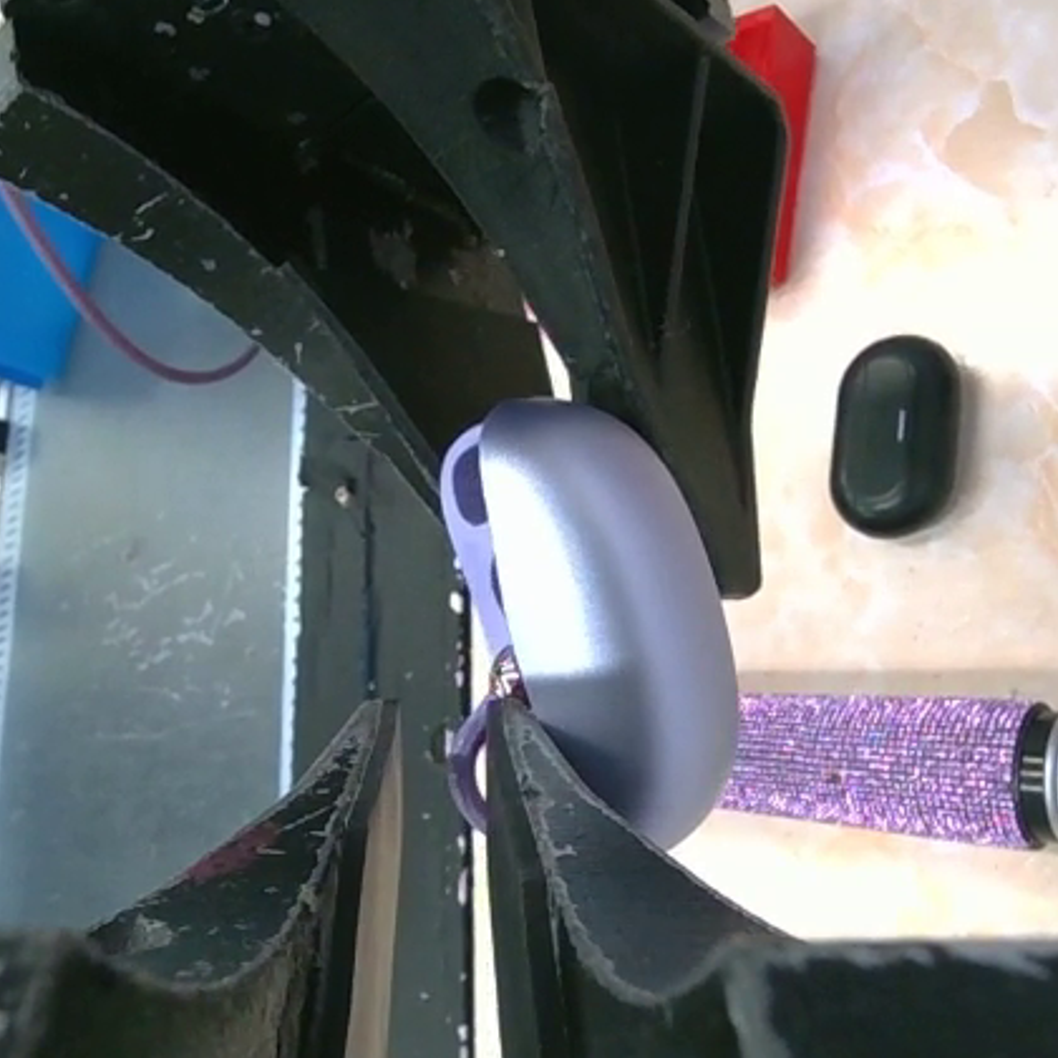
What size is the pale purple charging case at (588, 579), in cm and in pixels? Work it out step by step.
True size: about 5.8 cm
Edges: (529, 401), (677, 843)
Size in pixels = sqrt((677 - 529)^2 + (843 - 401)^2) = 466 px
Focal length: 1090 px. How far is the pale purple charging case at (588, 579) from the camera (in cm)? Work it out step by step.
Depth = focal length * true size / size in pixels = 1090 * 5.8 / 466 = 13.6 cm
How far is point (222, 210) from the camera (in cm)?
15.3
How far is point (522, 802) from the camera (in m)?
0.104
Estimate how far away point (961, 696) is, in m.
0.338
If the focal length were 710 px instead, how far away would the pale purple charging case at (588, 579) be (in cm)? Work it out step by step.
Depth = focal length * true size / size in pixels = 710 * 5.8 / 466 = 8.8 cm
